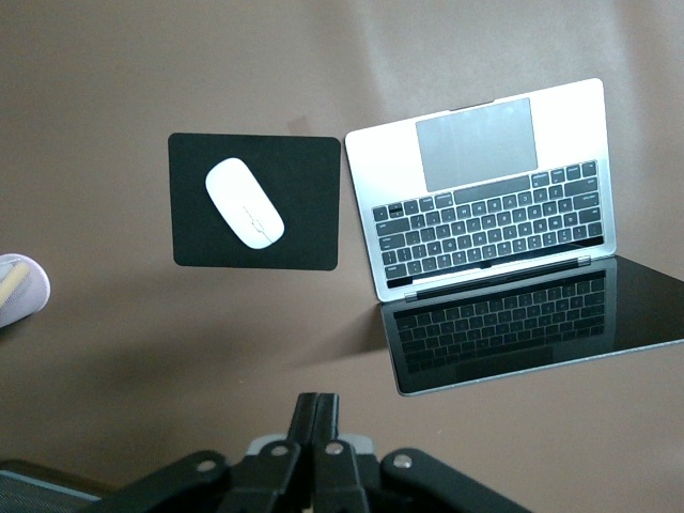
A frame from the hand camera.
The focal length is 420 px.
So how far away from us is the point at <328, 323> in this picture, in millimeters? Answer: 534
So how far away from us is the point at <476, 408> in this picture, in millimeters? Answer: 557
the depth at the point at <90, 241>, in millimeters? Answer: 514
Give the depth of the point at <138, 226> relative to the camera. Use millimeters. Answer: 510
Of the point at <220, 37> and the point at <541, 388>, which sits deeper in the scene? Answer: point at <541, 388>
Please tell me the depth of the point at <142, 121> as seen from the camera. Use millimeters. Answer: 485
